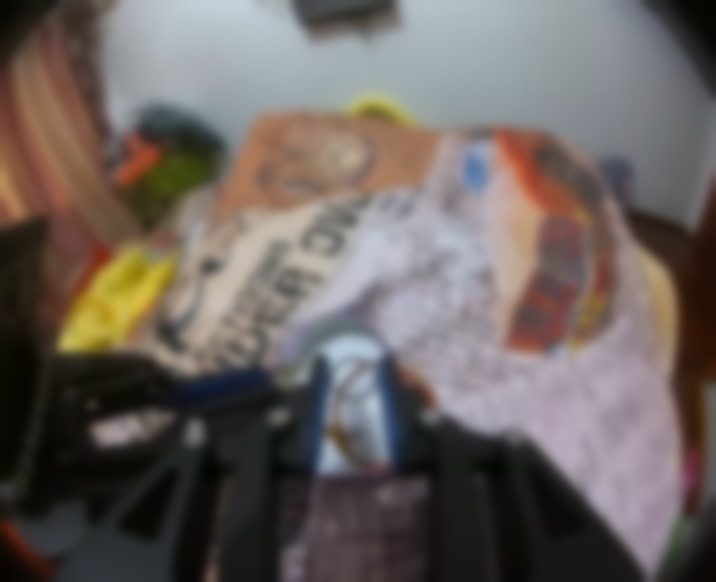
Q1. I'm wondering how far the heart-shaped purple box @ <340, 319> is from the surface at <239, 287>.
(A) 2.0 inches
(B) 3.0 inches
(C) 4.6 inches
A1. C

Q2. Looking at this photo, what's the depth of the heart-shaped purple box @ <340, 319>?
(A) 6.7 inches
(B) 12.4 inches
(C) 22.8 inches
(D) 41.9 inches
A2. A

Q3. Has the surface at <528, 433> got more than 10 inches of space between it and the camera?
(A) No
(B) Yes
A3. A

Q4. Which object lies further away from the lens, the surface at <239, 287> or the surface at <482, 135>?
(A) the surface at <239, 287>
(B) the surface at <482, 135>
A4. B

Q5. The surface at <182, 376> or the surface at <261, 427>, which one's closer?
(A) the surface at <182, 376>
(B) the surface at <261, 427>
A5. B

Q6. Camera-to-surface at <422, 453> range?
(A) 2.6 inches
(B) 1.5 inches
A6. A

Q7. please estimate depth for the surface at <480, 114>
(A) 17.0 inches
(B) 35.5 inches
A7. B

